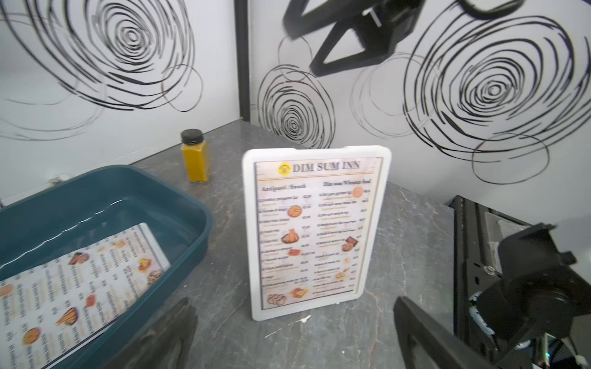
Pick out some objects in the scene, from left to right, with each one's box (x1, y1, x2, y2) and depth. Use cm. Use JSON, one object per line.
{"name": "teal plastic bin", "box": [0, 165, 212, 369], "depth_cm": 34.9}
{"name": "yellow spice bottle", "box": [181, 129, 210, 182], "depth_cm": 42.8}
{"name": "white menu board", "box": [243, 147, 390, 320], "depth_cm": 23.9}

